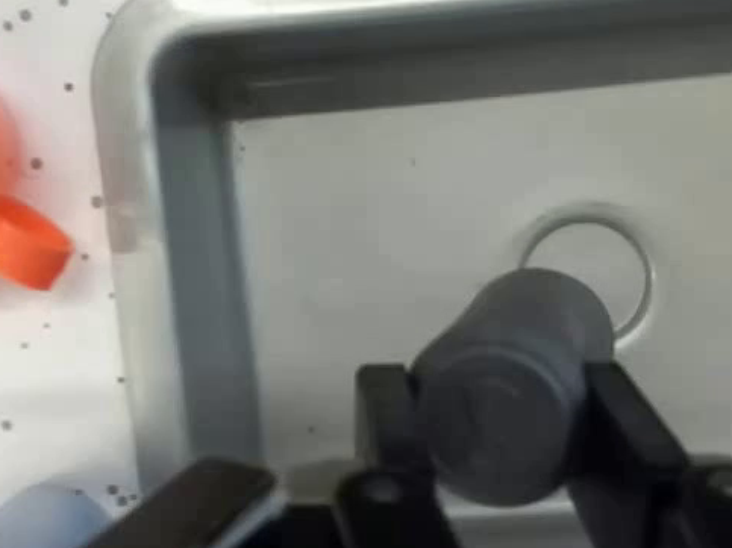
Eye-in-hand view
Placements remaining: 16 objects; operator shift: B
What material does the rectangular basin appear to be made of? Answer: Metal, possibly stainless steel.
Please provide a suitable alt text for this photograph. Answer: A black gripper holds a dark grey cylinder above a grey sink-like basin, with an orange ring-shaped object on the speckled surface beside it.
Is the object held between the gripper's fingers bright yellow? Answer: No, the held object is dark grey.
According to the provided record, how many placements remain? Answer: 16 objects
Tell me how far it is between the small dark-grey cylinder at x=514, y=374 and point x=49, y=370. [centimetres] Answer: Best guess: 16.8 cm.
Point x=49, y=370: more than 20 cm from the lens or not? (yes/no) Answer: Yes
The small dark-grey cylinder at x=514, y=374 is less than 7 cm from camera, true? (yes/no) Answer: No
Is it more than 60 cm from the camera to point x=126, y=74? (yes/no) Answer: No
